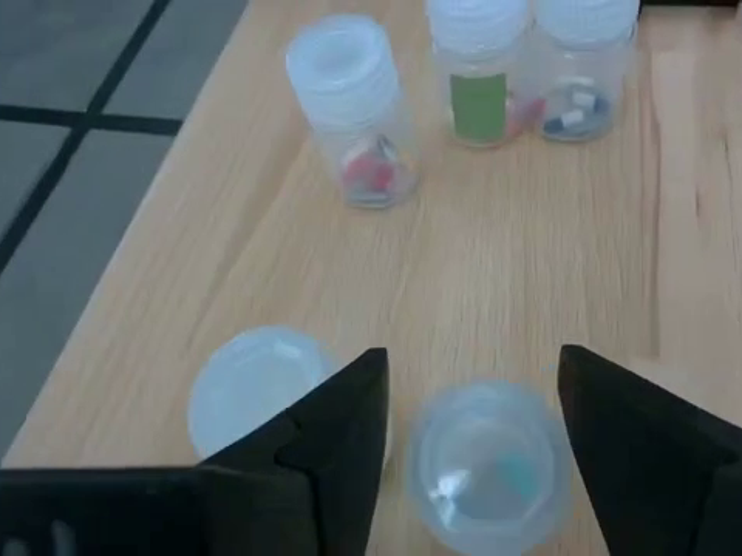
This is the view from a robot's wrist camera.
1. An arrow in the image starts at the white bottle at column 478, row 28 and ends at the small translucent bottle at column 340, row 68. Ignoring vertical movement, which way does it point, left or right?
Left.
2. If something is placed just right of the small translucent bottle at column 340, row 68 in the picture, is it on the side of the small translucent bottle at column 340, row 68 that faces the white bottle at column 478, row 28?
Yes.
